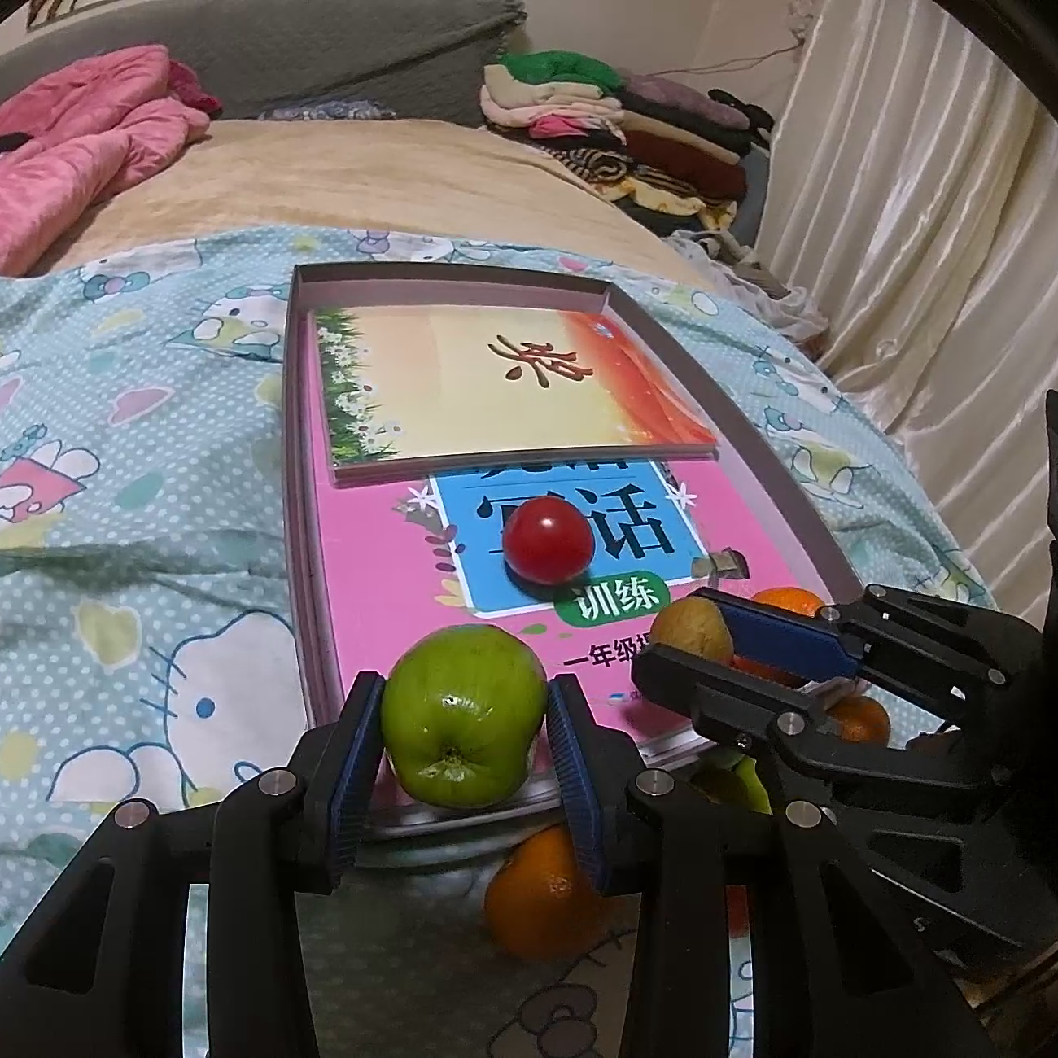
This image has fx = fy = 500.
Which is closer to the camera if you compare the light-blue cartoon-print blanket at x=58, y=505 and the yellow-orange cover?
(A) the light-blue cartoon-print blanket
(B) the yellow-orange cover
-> A
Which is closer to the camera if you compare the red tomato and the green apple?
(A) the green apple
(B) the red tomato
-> A
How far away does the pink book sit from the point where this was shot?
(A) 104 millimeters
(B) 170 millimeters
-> B
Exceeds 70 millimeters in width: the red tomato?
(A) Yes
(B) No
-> B
